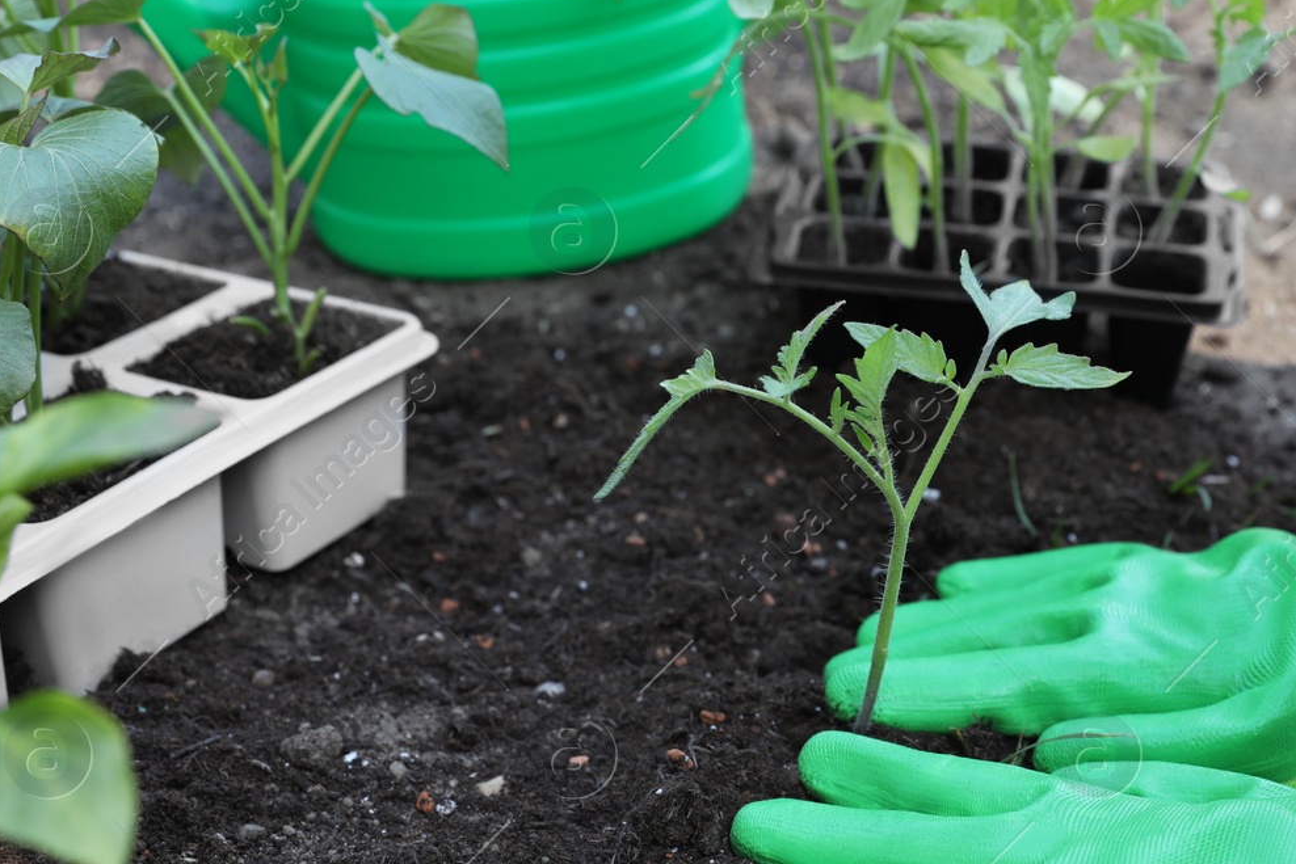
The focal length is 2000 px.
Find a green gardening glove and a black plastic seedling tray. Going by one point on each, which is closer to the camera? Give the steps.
Green gardening glove: pixel (1224, 648), depth ≈ 58.4 cm
Black plastic seedling tray: pixel (1006, 249), depth ≈ 71.5 cm
Depths: 58.4 < 71.5
Closer to the camera: green gardening glove
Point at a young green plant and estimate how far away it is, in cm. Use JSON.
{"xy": [867, 407], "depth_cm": 50.7}
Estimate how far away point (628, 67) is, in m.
0.776
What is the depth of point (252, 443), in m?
0.594
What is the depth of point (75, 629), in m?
0.568
